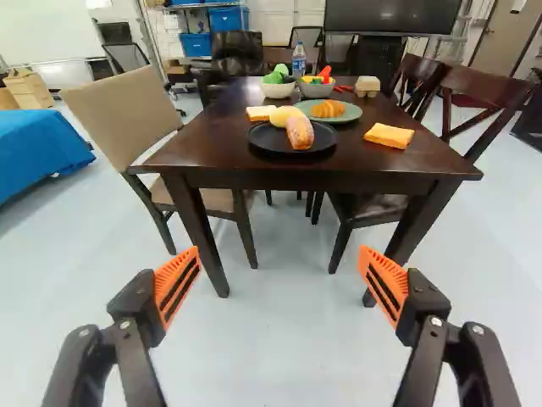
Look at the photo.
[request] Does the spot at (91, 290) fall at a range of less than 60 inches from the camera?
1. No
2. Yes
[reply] 2.
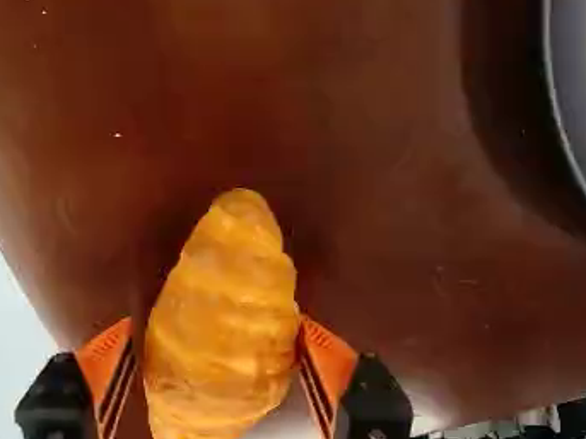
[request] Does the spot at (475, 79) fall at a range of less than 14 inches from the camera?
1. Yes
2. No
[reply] 1.
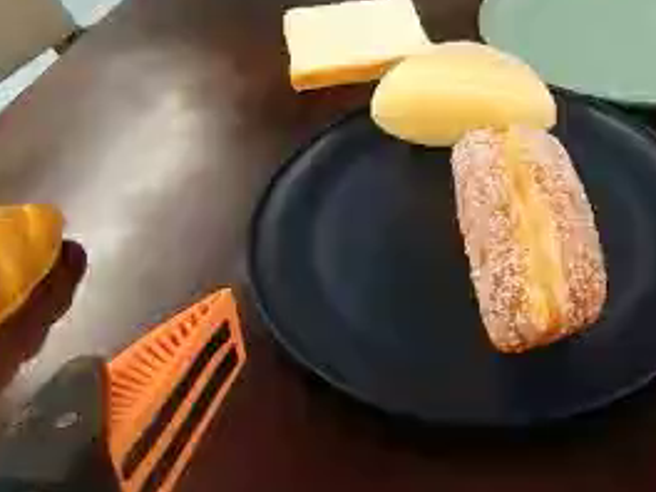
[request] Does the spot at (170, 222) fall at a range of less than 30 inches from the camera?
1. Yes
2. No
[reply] 1.
